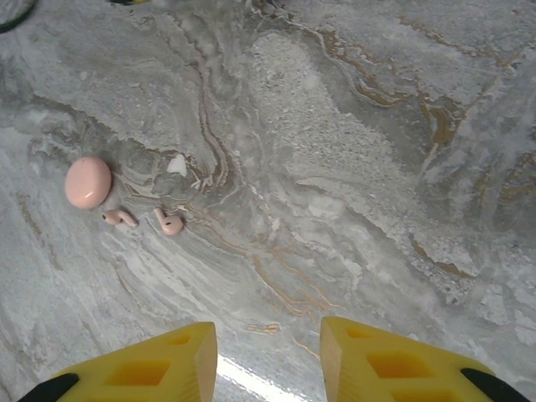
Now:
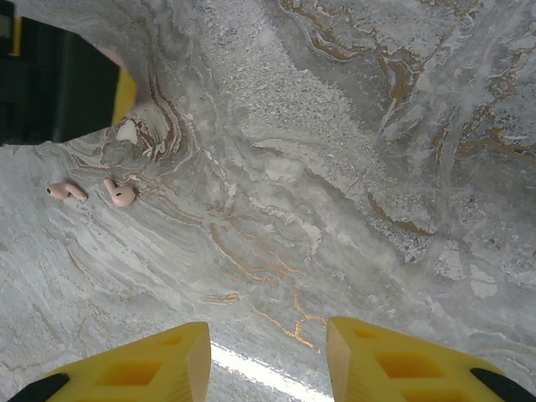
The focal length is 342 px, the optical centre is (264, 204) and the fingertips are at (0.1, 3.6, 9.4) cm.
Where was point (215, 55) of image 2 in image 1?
[262, 97]
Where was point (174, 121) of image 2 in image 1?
[221, 157]
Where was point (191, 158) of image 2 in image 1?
[236, 192]
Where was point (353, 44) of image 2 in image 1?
[395, 90]
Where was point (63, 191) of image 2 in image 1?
[116, 217]
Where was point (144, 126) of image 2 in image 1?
[193, 160]
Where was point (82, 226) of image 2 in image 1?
[132, 251]
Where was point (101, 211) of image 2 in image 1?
[150, 237]
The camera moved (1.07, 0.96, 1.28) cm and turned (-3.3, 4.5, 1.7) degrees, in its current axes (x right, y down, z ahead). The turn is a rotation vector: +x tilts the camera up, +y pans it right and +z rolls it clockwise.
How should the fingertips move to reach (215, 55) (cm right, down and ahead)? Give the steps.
Match in image 1: (262, 97)
Lens distortion: small
Without the rotation = (262, 97) rotated by (3.3, -4.5, -1.7) degrees = (231, 75)
Parallax in y = 75 - 55 = 20 px
Pixels from centre = 75 - 204 = -129 px
Depth = (focal length * move down - pixels from centre * move ahead) / parallax = (342 * 0.96 - (-129) * 1.28) / 20 = (328.32 - (-165.12)) / 20 = 493.44 / 20 = 24.7 cm
Right of the camera = (x - centre x) * depth / focal length = (215 - 264) * 24.7 / 342 = -3.5 cm
Down from the camera = (y - centre y) * depth / focal length = (55 - 204) * 24.7 / 342 = -10.8 cm
From the fingertips = (right, down, depth) - fingertips = (-3.5, -10.8, 24.7) - (0.1, 3.6, 9.4) = (-3.6, -14.4, 15.3) cm
Would the fingertips close on that exact spot? no
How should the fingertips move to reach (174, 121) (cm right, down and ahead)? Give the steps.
Match in image 1: (221, 157)
Lens distortion: small, but there's too little parallax to triangulate reliably
Estimated depth ~ 24.9 cm
Right of the camera = (x - centre x) * depth / focal length = (174 - 264) * 24.9 / 342 = -6.6 cm
Down from the camera = (y - centre y) * depth / focal length = (121 - 204) * 24.9 / 342 = -6.0 cm
From the fingertips = (right, down, depth) - fingertips = (-6.6, -6.0, 24.9) - (0.1, 3.6, 9.4) = (-6.7, -9.6, 15.5) cm
Would the fingertips close on that exact spot? no
